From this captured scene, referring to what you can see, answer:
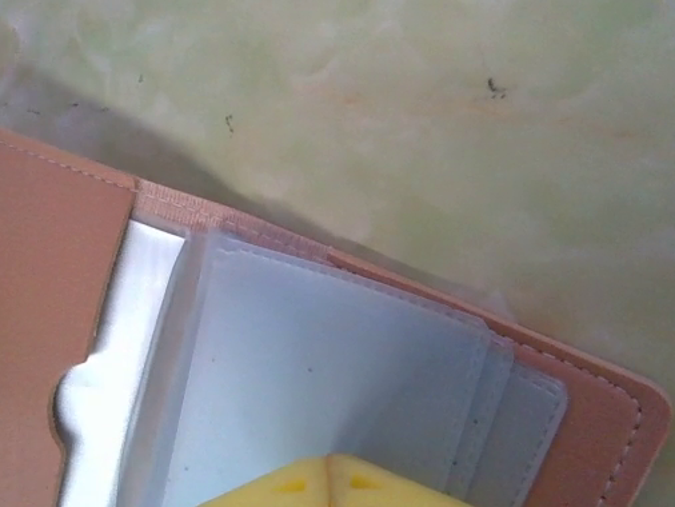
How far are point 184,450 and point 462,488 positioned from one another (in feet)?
0.184

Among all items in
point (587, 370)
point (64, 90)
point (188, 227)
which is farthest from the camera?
point (64, 90)

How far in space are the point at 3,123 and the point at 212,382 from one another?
0.341 feet

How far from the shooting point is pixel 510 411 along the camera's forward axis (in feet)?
0.266

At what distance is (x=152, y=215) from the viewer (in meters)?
0.108

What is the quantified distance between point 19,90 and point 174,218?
0.075 meters

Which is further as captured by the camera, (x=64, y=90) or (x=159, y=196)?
(x=64, y=90)

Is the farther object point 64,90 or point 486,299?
point 64,90

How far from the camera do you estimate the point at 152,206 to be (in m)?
0.108

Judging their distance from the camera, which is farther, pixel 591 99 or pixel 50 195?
pixel 50 195

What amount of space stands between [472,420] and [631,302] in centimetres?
3.0

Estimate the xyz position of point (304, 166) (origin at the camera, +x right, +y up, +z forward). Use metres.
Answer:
(-0.006, 0.017, 0.101)

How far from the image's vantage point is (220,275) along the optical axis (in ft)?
0.327

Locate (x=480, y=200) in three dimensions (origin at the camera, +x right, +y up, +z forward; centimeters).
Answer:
(2.3, 0.9, 8.6)

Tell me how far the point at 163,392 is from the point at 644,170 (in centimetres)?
9.7

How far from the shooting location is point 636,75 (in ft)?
0.251

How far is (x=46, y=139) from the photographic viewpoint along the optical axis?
0.136m

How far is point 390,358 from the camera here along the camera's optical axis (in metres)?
0.088

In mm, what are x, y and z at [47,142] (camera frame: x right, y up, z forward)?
(-77, 30, 136)

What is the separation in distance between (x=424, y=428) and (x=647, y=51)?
0.066 m

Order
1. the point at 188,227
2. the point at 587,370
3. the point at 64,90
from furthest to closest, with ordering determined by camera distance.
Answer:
the point at 64,90 > the point at 188,227 > the point at 587,370

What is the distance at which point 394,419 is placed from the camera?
88 mm

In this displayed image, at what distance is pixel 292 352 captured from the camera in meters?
0.094
